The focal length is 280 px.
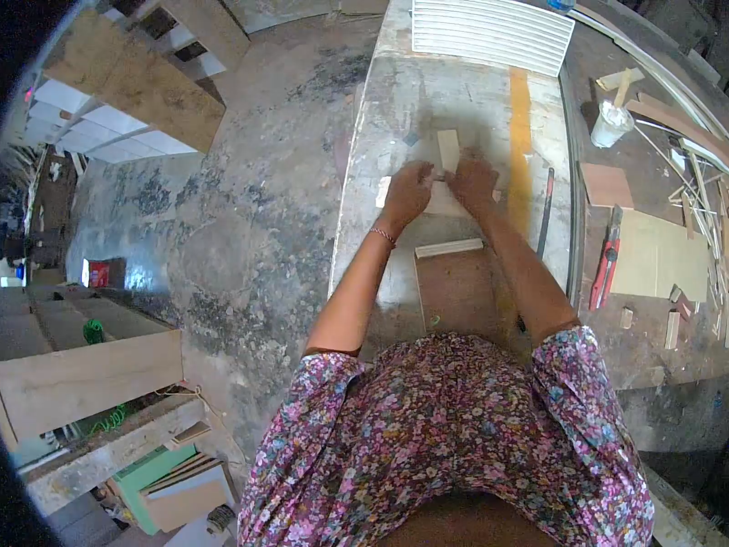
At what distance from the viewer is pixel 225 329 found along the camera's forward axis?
5.055 feet

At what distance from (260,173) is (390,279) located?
133.8 cm

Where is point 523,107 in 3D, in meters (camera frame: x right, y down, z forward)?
(0.317, -0.354, 0.438)

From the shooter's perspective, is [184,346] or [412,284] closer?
[412,284]

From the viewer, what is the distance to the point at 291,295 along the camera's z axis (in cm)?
144.6

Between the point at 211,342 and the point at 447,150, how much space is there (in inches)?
68.09

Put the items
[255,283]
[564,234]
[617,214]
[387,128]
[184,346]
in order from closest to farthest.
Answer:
[617,214], [564,234], [387,128], [255,283], [184,346]

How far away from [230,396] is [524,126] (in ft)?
6.54

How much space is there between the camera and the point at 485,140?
45.4cm

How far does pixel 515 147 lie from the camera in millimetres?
441

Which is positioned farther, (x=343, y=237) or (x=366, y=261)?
(x=343, y=237)

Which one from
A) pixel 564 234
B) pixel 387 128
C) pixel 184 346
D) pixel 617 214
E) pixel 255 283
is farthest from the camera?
pixel 184 346

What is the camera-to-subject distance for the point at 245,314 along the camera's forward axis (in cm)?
151.4

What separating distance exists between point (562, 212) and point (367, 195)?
371 mm

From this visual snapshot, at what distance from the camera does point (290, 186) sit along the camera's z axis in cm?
145.3

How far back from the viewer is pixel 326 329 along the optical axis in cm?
33.2

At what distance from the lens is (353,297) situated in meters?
0.34

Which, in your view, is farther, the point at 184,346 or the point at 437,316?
the point at 184,346

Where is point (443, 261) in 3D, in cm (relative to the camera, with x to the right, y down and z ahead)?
(13.2, -2.0, 45.8)

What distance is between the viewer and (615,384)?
33.6 centimetres

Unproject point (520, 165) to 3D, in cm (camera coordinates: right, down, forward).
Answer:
(28.5, -20.9, 43.9)

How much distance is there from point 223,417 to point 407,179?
1.99 m

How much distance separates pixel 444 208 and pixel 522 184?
0.16m
